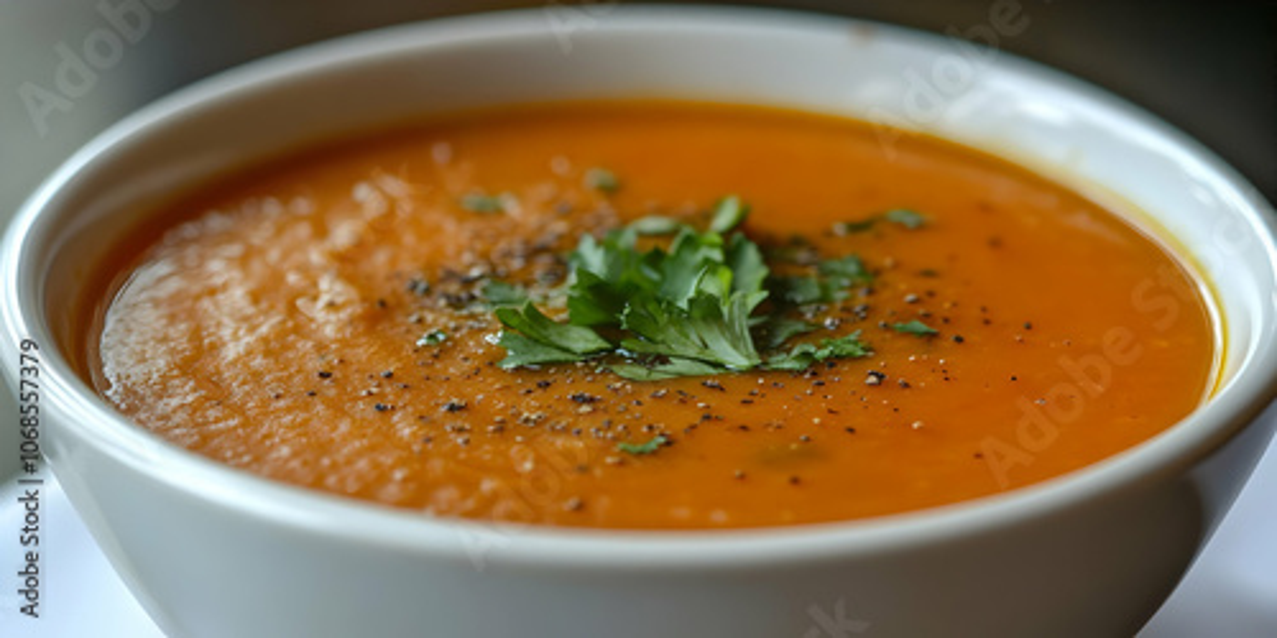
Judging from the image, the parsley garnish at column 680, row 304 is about 1.7 inches long.
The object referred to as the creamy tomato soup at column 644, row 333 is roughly 5.4 inches long.
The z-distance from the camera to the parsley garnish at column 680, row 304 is 11.0 inches.
